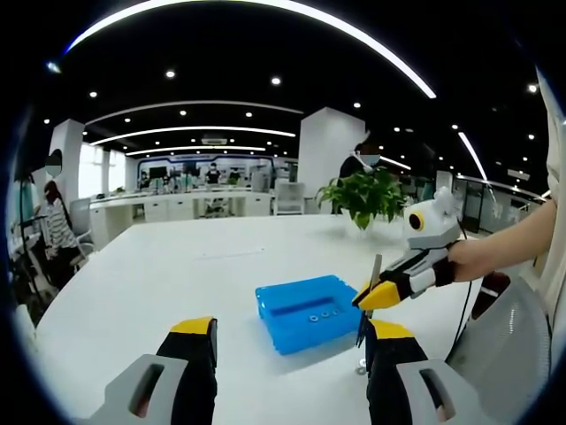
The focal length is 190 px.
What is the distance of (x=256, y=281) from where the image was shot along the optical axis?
0.431 metres

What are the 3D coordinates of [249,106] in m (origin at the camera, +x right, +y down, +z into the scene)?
(-0.966, -2.730, 3.355)

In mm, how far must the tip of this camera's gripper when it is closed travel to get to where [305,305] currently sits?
245

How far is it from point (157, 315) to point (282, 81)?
3.390m

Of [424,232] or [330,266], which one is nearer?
[424,232]

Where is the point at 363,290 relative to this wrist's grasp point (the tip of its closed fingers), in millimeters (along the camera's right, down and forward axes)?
(83, 16, 96)

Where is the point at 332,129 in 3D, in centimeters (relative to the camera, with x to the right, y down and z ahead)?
(73.4, -189.6, 307.3)

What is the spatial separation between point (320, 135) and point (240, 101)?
1790 millimetres

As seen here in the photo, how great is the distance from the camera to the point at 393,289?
17.9cm

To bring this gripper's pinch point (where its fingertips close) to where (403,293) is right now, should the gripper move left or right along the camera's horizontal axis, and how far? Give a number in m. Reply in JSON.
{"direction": "right", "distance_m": 0.121}

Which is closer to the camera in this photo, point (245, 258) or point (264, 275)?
point (264, 275)

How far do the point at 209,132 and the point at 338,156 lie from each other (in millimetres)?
3676

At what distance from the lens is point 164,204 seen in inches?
84.21

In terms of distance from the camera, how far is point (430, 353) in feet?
0.637

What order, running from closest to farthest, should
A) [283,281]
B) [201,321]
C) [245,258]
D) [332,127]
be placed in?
[201,321], [283,281], [245,258], [332,127]

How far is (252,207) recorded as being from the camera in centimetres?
279.6

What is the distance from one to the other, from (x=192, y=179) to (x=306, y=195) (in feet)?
11.254

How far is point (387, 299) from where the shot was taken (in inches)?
7.12

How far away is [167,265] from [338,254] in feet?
1.809

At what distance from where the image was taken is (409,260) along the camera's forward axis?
22.2cm

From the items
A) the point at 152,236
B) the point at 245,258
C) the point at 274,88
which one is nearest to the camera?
the point at 245,258

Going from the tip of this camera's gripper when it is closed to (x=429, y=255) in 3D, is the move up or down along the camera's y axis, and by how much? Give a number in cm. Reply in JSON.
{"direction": "up", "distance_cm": 2.7}

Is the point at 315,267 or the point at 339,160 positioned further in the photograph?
the point at 339,160

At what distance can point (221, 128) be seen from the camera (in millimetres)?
4193

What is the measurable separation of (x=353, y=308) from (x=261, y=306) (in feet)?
0.549

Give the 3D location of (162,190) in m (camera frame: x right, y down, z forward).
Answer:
(-3.796, -1.160, 4.318)

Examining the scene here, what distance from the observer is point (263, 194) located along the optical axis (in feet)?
9.301
